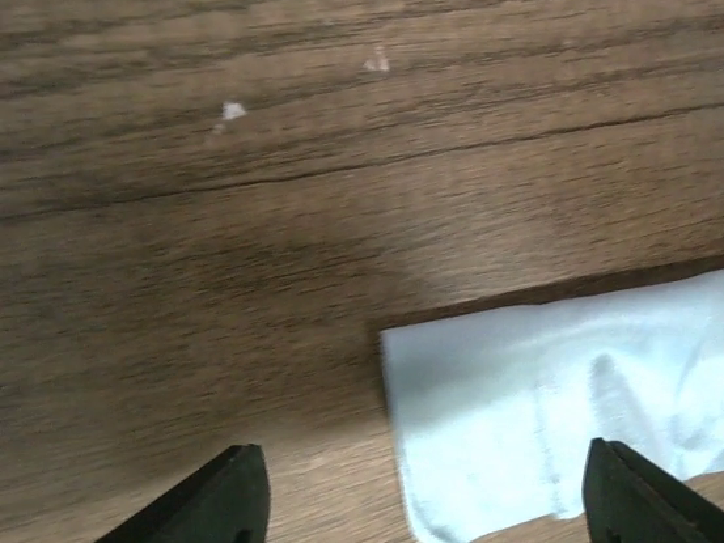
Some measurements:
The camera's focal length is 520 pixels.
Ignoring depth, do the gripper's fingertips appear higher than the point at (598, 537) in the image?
yes
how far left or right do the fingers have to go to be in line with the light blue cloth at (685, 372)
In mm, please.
right by 76 mm
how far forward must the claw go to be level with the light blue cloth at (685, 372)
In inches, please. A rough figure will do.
2 in
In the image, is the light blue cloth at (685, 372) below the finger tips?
no
